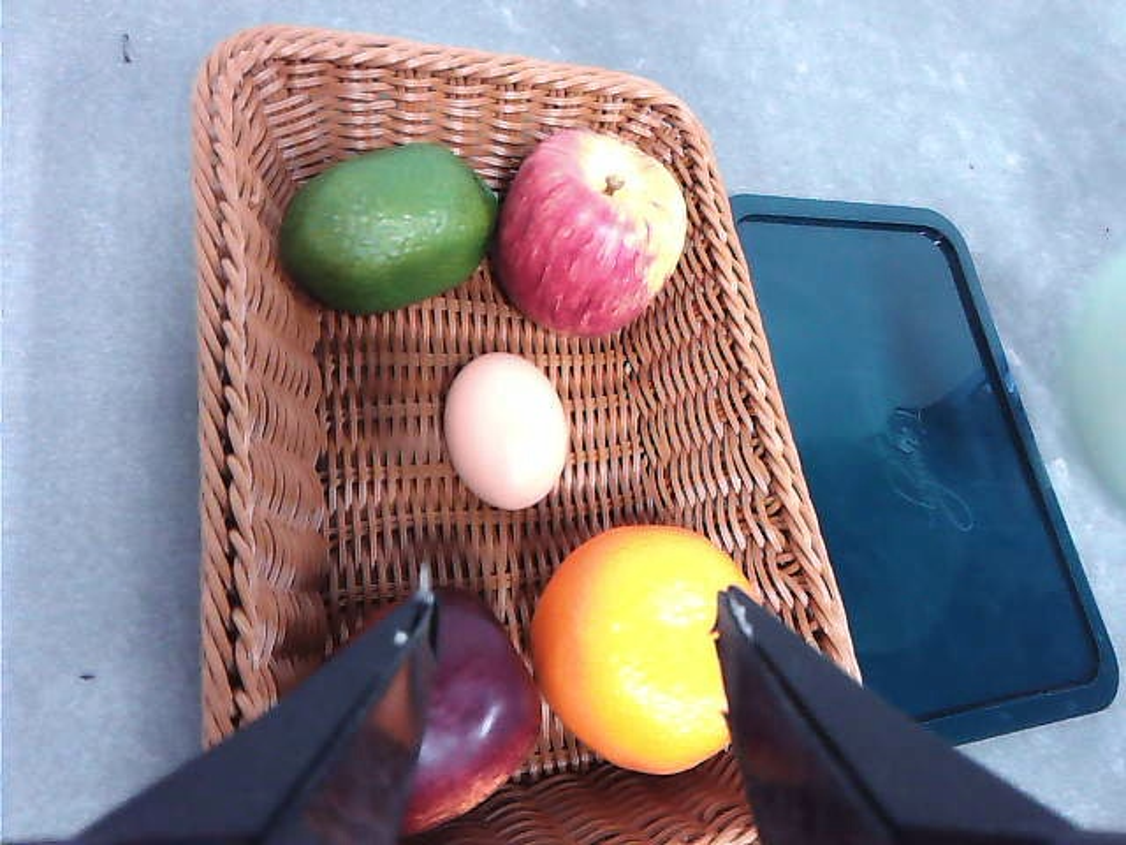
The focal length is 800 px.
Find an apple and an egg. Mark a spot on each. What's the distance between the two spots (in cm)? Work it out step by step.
Apple: at (590, 231), depth: about 28.3 cm
Egg: at (505, 432), depth: about 27.6 cm
Gap in the image plane: about 7.7 cm
Depth gap = 28.3 - 27.6 = 0.7 cm
Straight-line distance = sqrt(gap in the image plane^2 + depth gap^2) = sqrt(7.7^2 + 0.7^2) = 7.7 cm
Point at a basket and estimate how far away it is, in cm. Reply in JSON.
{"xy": [255, 442], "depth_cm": 23.5}
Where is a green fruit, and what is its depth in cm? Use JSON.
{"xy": [389, 227], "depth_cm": 27.4}
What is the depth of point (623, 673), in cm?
23.9
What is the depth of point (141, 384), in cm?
28.9
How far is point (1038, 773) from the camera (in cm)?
35.5
